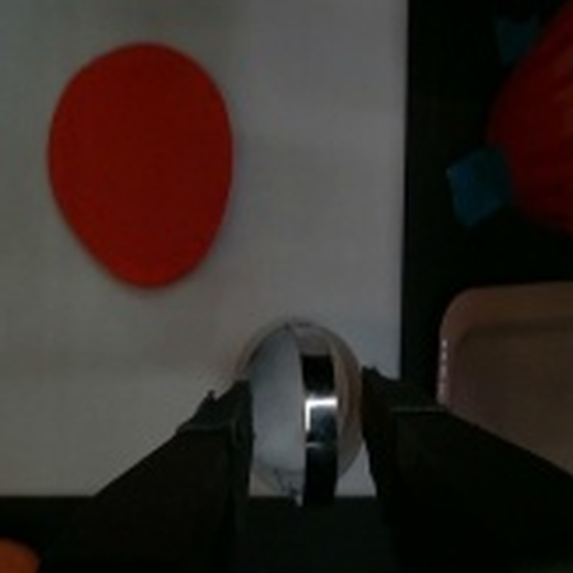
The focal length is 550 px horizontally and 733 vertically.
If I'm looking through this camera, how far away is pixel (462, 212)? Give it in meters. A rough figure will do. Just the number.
0.28
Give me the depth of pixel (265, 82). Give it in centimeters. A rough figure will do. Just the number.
26
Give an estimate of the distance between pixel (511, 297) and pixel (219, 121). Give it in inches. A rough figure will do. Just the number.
6
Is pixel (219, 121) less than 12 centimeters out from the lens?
No
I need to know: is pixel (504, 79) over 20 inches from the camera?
No
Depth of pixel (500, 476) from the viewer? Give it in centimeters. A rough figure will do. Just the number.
9
